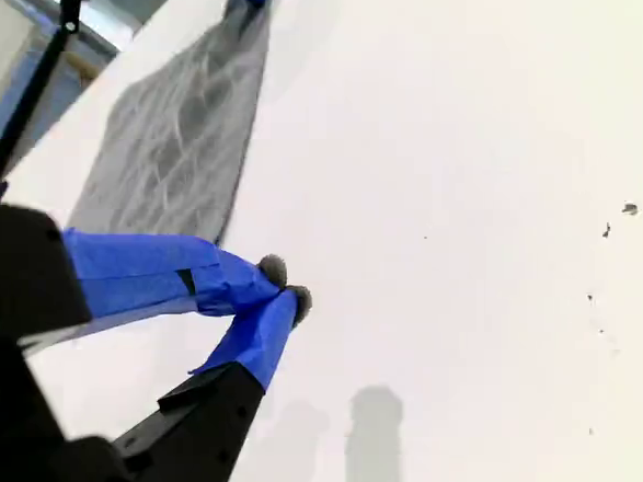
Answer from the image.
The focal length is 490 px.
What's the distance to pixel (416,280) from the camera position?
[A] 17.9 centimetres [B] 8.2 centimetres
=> [A]
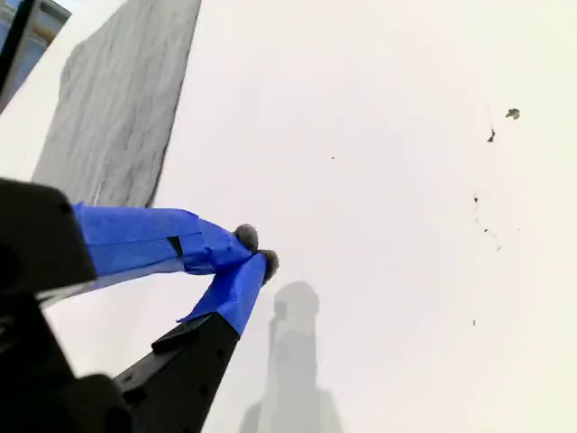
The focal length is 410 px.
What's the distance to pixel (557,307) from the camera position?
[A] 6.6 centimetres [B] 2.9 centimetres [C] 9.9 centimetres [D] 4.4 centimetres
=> [C]
